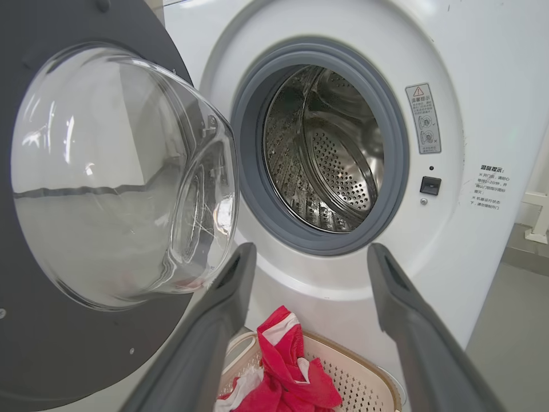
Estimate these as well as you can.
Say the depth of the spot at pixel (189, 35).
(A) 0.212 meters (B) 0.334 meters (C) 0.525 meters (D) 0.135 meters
(C) 0.525 meters
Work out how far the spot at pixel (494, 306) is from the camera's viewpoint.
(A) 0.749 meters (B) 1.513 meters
(A) 0.749 meters
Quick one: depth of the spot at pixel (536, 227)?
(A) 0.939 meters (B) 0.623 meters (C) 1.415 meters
(A) 0.939 meters
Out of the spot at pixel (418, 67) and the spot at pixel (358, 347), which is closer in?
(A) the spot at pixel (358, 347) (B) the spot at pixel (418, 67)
(B) the spot at pixel (418, 67)
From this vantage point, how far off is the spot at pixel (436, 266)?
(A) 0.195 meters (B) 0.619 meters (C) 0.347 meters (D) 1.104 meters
(C) 0.347 meters
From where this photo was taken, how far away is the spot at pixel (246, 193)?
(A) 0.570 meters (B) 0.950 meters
(A) 0.570 meters
